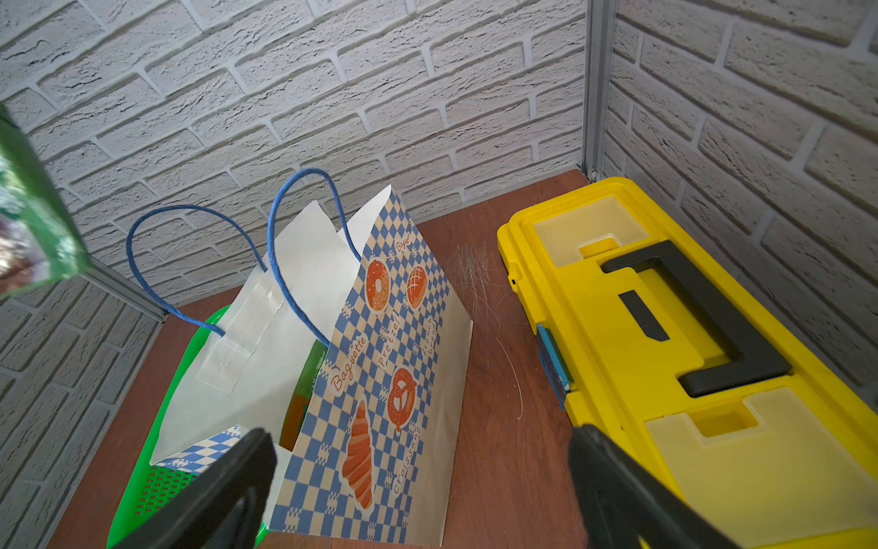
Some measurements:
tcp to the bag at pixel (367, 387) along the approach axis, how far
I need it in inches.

~5.2 in

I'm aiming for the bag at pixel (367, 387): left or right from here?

Left

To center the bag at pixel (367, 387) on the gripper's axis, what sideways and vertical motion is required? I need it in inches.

2.1 in to the left and 4.5 in down

